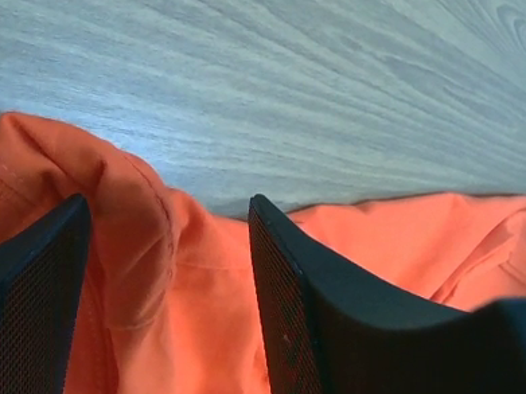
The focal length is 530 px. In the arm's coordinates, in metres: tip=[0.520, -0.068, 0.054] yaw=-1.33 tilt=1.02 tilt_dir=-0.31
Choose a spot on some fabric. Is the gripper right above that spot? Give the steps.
Fabric: pixel (167, 373)
Going straight down, the gripper lands at: (161, 197)
Offset right in the picture ≈ 0.010 m
Offset up in the picture ≈ -0.061 m
Picture right, in the arm's axes = (cos(yaw), sin(yaw)) = (cos(-1.33), sin(-1.33)) = (0.238, -0.971)
Picture up, in the arm's axes = (-sin(yaw), cos(yaw)) = (0.971, 0.238)
Move = offset right × picture right + offset up × picture up = 0.010 × (0.238, -0.971) + (-0.061) × (0.971, 0.238) = (-0.057, -0.024) m
New position = tip + move = (0.520, -0.068) + (-0.057, -0.024) = (0.463, -0.092) m
Distance to move = √((-0.057)² + (-0.024)²) = 0.062 m
Lined up (within 0.02 m)? 0.062 ≥ 0.02, so no
